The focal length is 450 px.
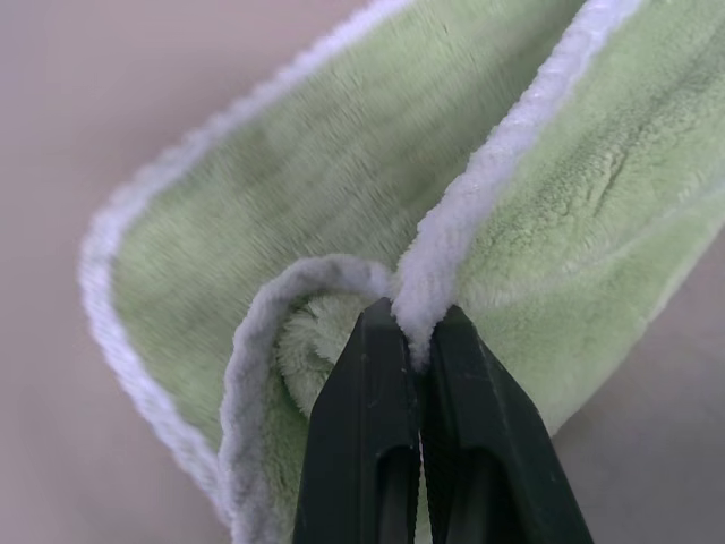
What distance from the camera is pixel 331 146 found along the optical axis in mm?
147

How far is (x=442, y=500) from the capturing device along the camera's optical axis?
6.7 centimetres

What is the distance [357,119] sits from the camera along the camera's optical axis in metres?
0.150

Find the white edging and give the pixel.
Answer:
(476, 192)

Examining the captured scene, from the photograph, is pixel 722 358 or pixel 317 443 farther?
pixel 722 358

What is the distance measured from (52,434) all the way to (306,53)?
0.146 meters

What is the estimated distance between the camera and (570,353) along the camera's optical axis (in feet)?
0.369

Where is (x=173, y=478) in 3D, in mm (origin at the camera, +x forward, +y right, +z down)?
(116, -49, 54)

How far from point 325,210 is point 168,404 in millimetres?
72

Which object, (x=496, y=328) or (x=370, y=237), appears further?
(x=370, y=237)

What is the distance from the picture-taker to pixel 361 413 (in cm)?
6.3

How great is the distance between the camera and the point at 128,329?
0.432 feet

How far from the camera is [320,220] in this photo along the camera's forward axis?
0.453 ft

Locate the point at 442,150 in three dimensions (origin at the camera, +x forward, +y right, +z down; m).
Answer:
(0.142, 0.025, -0.039)

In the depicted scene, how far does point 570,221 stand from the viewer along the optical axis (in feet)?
0.354

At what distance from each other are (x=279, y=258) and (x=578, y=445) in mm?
97

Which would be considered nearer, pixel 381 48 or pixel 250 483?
pixel 250 483

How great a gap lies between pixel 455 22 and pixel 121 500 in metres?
0.184
